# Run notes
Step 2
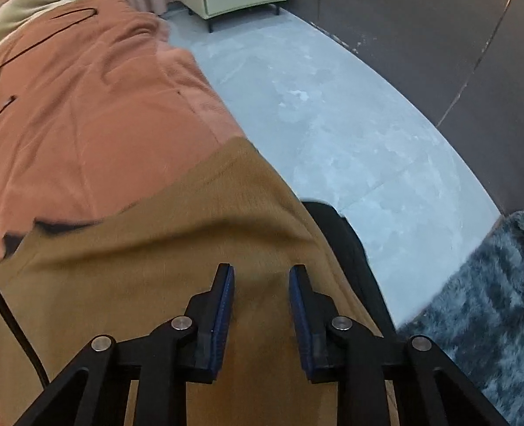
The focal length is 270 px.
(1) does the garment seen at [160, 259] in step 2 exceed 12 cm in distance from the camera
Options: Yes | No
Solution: Yes
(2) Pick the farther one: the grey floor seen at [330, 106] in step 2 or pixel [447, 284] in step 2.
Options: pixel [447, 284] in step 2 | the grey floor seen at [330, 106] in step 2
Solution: the grey floor seen at [330, 106] in step 2
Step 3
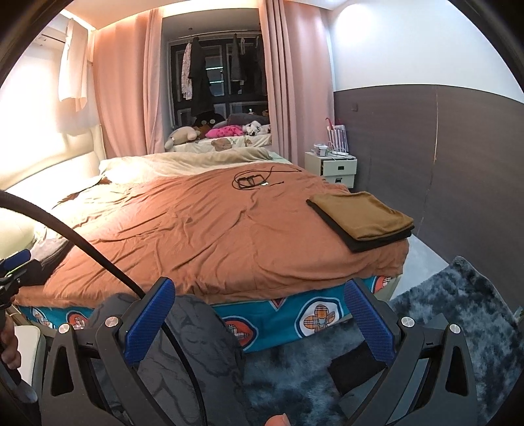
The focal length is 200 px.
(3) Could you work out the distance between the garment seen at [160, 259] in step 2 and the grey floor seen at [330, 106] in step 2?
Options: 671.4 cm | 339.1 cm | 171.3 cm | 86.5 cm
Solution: 86.5 cm
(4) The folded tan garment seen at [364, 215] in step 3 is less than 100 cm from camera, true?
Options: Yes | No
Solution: Yes
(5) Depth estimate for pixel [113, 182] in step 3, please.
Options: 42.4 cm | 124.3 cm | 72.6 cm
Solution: 124.3 cm
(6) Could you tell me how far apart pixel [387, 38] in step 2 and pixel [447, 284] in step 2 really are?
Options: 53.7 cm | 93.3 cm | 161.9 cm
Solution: 93.3 cm
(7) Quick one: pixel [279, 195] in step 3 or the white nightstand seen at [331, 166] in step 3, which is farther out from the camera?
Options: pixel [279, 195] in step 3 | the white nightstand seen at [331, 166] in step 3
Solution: the white nightstand seen at [331, 166] in step 3
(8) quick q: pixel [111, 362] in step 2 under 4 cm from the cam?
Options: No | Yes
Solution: No
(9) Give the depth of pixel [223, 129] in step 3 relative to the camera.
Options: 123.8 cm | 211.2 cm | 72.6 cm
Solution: 211.2 cm
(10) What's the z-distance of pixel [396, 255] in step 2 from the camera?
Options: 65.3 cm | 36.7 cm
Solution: 65.3 cm
